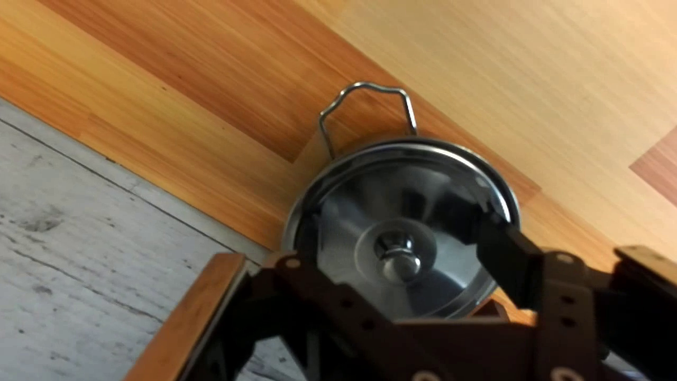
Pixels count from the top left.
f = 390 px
the lid at (405, 207) distance from viewpoint: 168 millimeters
lens-to-point (366, 190) distance: 166 millimeters
distance from camera to the knob at (401, 265): 169 millimeters
point (487, 202) camera depth: 166 millimeters
3D distance between the knob at (401, 265) and the lid at (405, 207): 26 millimeters
depth reading for point (263, 25): 172 millimeters
straight-line distance point (101, 63) to point (155, 111): 31 millimeters
